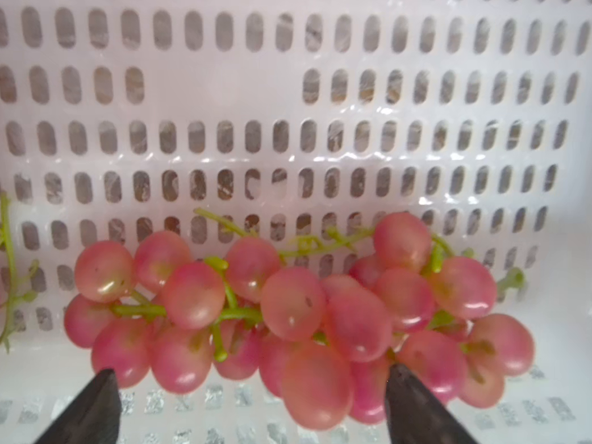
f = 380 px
Q1. How much more must the gripper move forward for its fingers to be level with the white basket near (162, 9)? (Unit: inches)
A1. Roughly 2.4 in.

Q2. up or down, end-effector frame, gripper line to the white basket, how far
(Unit: inches)
A2. Just 3.0 in up.

Q3. What lateral offset separates the white basket from the gripper's fingertips? (Unit: inches)
A3. For the white basket: 1.1 in left.

